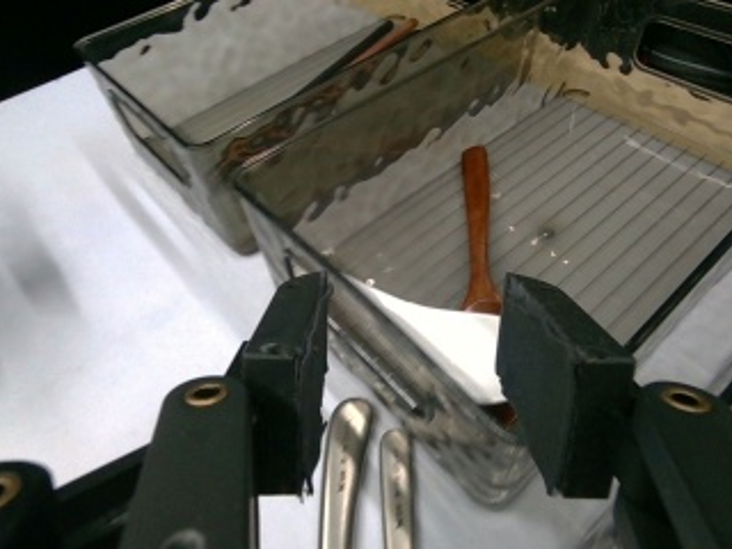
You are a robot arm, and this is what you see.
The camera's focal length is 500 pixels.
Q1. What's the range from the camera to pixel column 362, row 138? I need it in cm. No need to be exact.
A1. Somewhere near 25 centimetres.

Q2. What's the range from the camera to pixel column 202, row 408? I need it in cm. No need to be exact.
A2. Somewhere near 6 centimetres.

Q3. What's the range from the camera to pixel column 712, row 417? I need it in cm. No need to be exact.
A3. Somewhere near 6 centimetres.

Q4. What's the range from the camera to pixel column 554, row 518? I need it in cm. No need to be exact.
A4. Somewhere near 18 centimetres.

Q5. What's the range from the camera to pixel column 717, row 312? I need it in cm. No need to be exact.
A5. Somewhere near 23 centimetres.

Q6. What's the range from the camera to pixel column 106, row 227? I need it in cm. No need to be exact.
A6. Somewhere near 31 centimetres.

